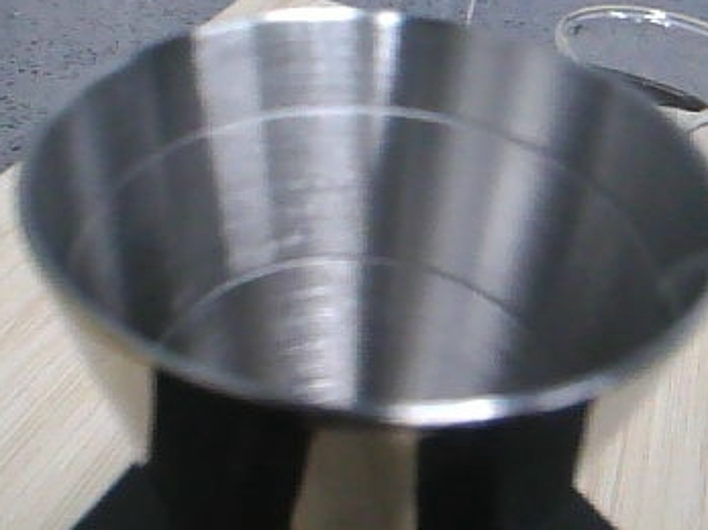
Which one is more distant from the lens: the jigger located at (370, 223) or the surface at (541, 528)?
The jigger located at (370, 223).

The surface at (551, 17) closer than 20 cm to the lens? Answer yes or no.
No.

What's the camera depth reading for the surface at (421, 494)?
7.0 cm.

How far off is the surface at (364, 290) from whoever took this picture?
13.1 cm.

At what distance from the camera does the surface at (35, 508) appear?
18.1 cm.

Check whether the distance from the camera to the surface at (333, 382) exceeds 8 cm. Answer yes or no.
Yes.

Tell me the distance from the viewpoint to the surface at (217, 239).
12.0 cm.

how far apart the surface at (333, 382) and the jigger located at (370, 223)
2.1 cm.

